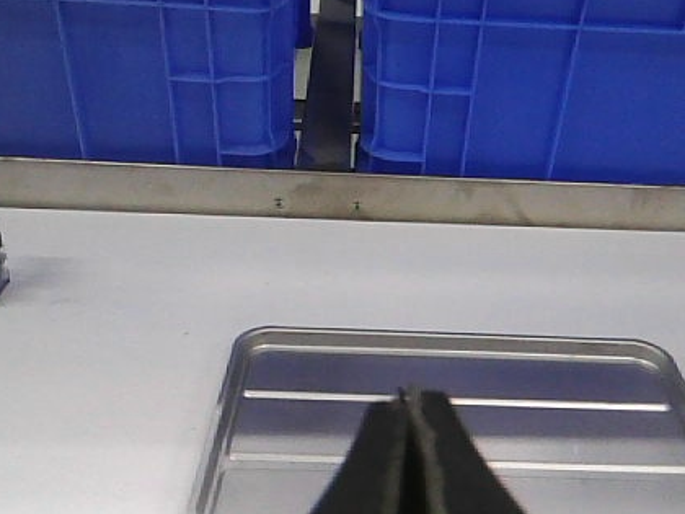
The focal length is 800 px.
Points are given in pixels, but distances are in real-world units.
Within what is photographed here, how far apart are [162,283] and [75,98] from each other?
148 mm

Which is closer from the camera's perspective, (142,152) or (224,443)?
(224,443)

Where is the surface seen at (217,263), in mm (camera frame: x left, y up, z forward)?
(81, -4, 528)

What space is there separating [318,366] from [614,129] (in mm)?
280

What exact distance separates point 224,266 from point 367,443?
1.423ft

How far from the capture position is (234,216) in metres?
0.59

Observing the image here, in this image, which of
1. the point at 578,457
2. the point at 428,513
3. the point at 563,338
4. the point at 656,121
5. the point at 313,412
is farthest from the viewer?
the point at 656,121

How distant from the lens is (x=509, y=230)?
1.895 ft

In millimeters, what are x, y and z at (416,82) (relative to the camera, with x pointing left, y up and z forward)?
(-50, 118, 539)

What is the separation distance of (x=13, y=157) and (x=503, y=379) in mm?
376

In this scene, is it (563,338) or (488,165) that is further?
(488,165)

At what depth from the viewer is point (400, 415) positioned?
106 millimetres

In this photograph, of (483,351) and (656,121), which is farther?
(656,121)

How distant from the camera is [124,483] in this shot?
1.174ft

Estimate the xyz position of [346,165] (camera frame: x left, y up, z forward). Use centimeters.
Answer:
(-0.3, 6.7, 58.6)

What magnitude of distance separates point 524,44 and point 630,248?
0.16 metres

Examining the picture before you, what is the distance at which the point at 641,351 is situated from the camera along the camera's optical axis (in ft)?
1.44

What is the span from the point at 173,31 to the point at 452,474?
1.574 ft

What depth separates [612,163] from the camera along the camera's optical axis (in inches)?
22.43

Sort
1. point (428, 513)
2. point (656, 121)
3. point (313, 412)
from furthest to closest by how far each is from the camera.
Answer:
point (656, 121) > point (313, 412) > point (428, 513)

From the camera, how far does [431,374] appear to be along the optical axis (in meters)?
0.42

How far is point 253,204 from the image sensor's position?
58.7 centimetres

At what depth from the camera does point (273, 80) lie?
0.55 metres
